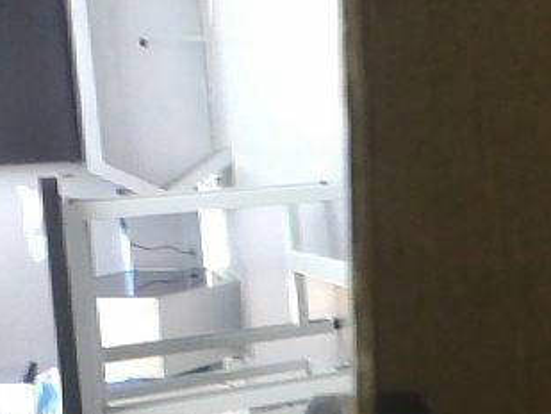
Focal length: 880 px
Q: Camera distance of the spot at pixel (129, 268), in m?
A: 5.401 meters
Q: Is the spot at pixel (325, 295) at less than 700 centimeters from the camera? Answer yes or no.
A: yes
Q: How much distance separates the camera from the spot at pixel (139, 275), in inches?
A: 211.1 inches
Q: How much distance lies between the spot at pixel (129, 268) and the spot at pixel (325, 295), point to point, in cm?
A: 209.9 centimeters
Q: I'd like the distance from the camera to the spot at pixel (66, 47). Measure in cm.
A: 517.9 centimeters
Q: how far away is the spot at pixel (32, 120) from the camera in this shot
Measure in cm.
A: 523.3 centimeters
